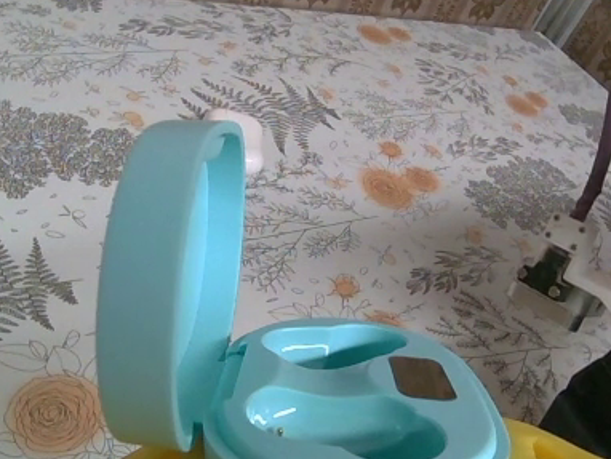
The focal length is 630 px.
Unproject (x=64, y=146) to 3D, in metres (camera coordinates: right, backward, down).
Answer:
(-0.153, -0.406, -0.053)

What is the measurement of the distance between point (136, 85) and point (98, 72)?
0.094 feet

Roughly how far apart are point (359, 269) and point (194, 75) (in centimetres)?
22.0

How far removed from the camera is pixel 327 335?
0.107m

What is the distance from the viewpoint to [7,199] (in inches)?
14.20

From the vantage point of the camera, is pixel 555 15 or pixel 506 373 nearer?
pixel 506 373

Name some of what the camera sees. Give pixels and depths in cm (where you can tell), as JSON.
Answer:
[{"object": "teal charging case", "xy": [344, 432], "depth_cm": 8.2}, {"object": "white case", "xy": [253, 146]}]

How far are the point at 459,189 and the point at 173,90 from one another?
246mm

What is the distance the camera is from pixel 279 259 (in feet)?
1.297

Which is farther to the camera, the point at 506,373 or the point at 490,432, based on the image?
the point at 506,373

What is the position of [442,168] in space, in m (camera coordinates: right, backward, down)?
(0.119, -0.535, -0.053)

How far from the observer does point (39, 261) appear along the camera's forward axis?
1.109 feet

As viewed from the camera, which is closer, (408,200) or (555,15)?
(408,200)

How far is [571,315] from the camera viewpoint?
294 mm

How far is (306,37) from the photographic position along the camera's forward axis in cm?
62.4

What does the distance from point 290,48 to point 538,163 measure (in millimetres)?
266

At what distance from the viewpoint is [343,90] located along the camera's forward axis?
0.574 metres

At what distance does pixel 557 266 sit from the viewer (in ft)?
0.983
